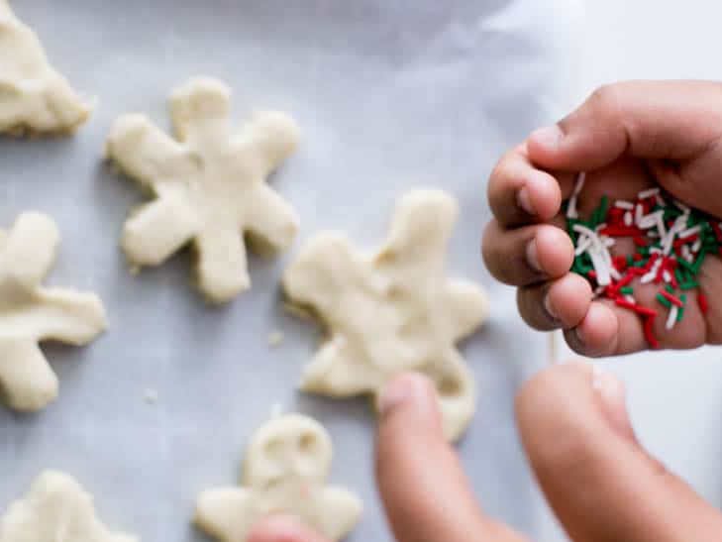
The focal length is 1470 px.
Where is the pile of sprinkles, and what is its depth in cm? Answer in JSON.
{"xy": [654, 253], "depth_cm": 37.6}
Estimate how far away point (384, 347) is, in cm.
41.7
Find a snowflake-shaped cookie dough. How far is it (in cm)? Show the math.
Location: (390, 309)
Opposite edges: (400, 200), (450, 438)
Apparent size = √((450 - 400)² + (438 - 200)²) = 243 px
Real size ≈ 6.9 cm
Depth = focal length · real size / apparent size = 1470 · 6.9 / 243 = 41.7 cm
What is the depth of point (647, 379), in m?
0.457
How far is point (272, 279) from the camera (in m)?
0.411
